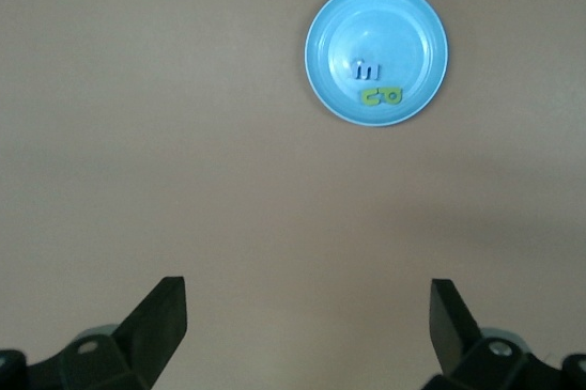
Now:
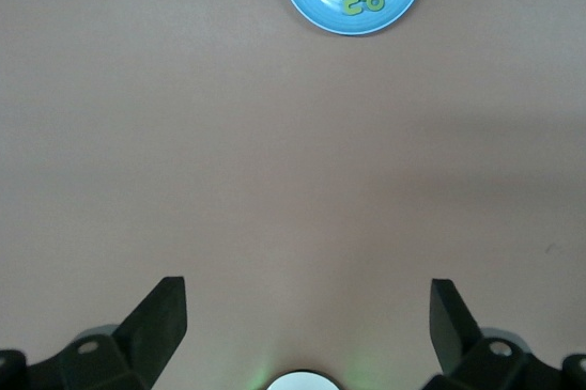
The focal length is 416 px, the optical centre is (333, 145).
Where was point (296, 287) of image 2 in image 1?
[283, 367]
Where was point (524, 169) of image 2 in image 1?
[525, 273]
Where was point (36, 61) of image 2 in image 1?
[59, 113]
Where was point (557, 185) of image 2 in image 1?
[558, 293]
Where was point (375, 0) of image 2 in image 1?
[393, 94]
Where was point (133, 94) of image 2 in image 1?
[147, 155]
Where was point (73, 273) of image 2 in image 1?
[58, 325]
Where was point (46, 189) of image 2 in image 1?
[46, 238]
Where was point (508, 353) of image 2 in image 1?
on the gripper
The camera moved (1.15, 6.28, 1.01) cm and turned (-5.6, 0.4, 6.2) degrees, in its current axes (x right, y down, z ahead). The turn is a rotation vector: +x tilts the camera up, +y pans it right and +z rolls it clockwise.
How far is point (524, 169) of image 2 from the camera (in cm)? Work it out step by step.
Same point in image 1: (525, 273)
Lens distortion: small
Without the rotation = (525, 273) rotated by (5.6, -0.4, -6.2) degrees = (527, 209)
Parallax in y = 209 - 169 = 40 px
Pixels from centre = 209 - 145 = 64 px
Depth = (focal length * move down - pixels from centre * move ahead) / parallax = (416 * 6.28 - 64 * 1.01) / 40 = (2612.48 - 64.64) / 40 = 2547.84 / 40 = 63.7 cm
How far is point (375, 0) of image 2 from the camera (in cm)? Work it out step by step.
Same point in image 1: (393, 94)
Lens distortion: small
Without the rotation = (393, 94) rotated by (5.6, -0.4, -6.2) degrees = (383, 46)
Parallax in y = 46 - 0 = 46 px
Pixels from centre = 46 - 145 = -99 px
Depth = (focal length * move down - pixels from centre * move ahead) / parallax = (416 * 6.28 - (-99) * 1.01) / 46 = (2612.48 - (-99.99)) / 46 = 2712.47 / 46 = 59.0 cm
